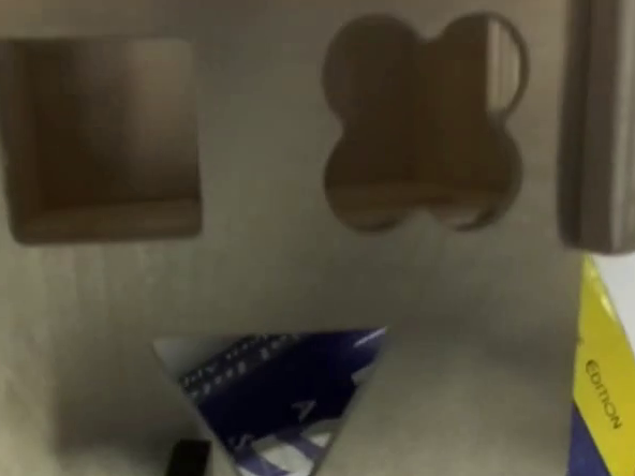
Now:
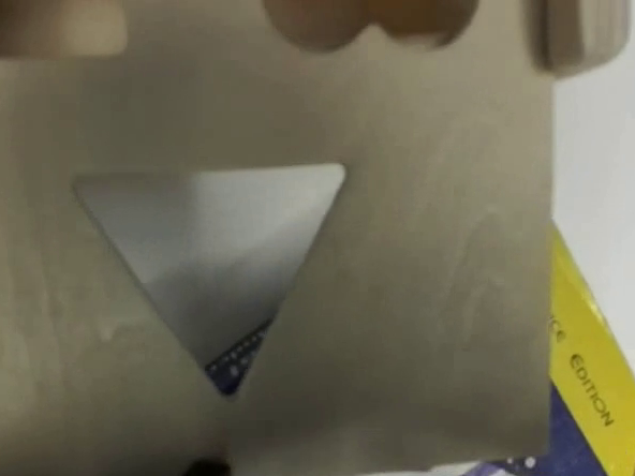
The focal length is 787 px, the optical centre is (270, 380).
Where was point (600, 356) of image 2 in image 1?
[614, 362]
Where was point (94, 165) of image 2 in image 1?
moved
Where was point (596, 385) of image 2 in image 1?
[608, 390]
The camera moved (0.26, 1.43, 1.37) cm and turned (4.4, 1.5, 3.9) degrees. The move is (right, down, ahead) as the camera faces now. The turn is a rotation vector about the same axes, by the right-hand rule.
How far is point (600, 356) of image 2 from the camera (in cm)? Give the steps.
Match in image 1: (614, 362)
Lens distortion: small
With the camera's turn undone = (614, 362) rotated by (-4.4, -1.5, -3.9) degrees = (590, 400)
Shift in y = 400 - 356 = 44 px
Pixels from centre = 400 - 380 = 20 px
Depth = (focal length · move down - pixels from centre · move ahead) / shift = (787 · 1.43 - 20 · 1.37) / 44 = (1125.41 - 27.4) / 44 = 1098.01 / 44 = 25.0 cm
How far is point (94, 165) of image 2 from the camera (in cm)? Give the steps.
Match in image 1: it moved, so can't triangulate
Depth ≈ 13.4 cm
